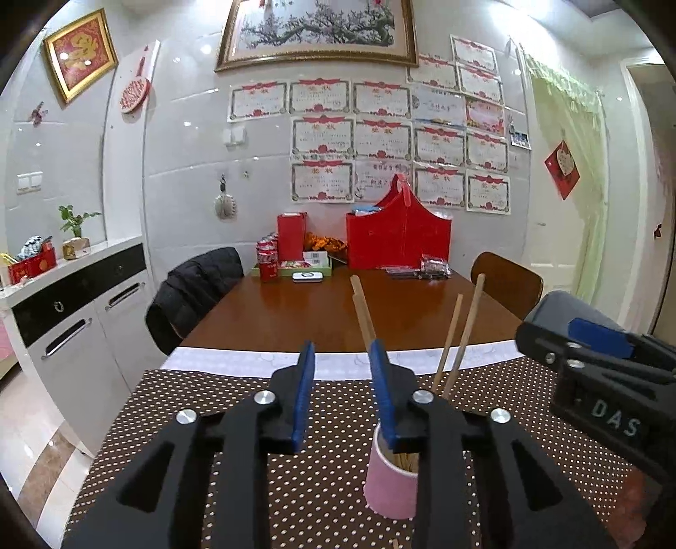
Question: Point (223, 340) and point (521, 109): distance? (in cm)
Answer: 169.4

Question: Point (375, 200) and point (455, 139): distance? (in cm)
Answer: 50.6

Question: Point (281, 330) and point (372, 411): distance? (in cm)
Answer: 28.9

